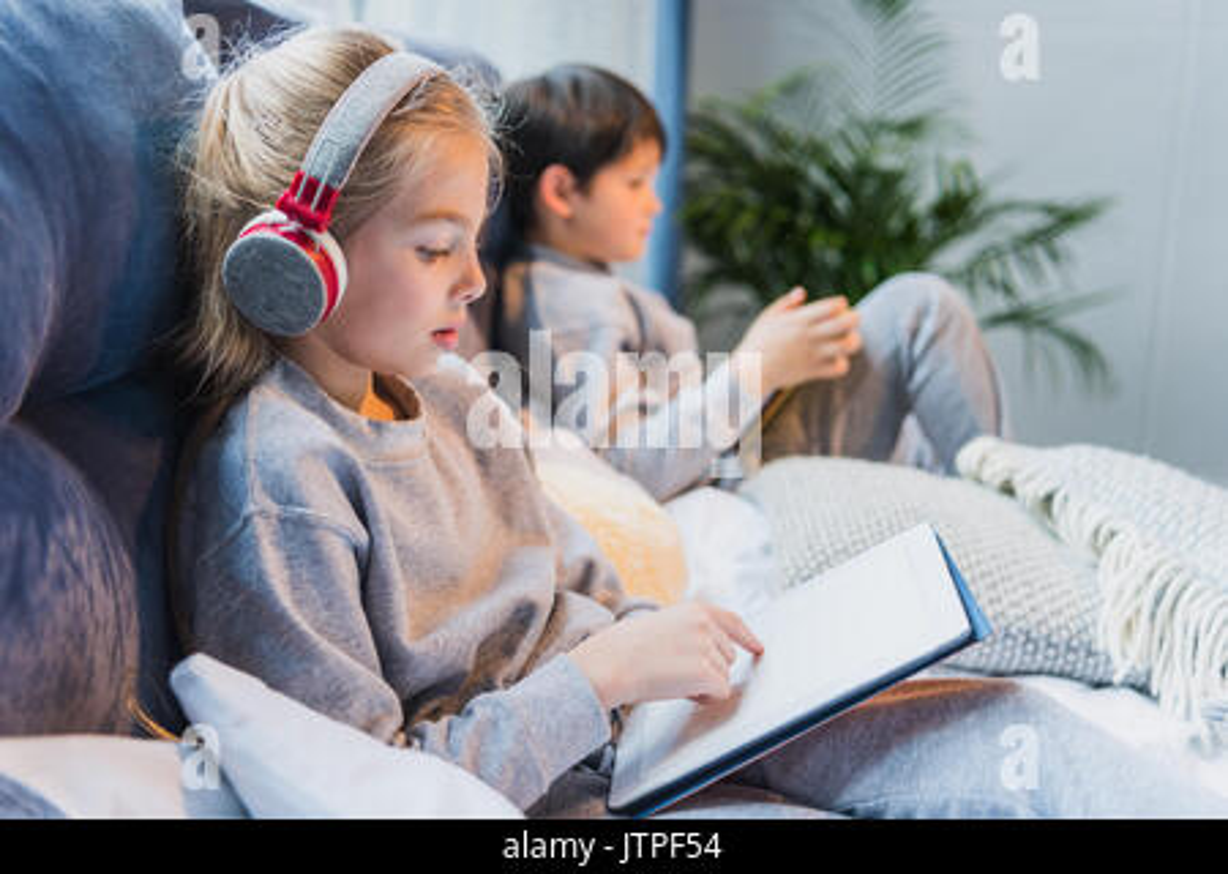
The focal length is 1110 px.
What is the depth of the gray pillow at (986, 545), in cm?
99.1
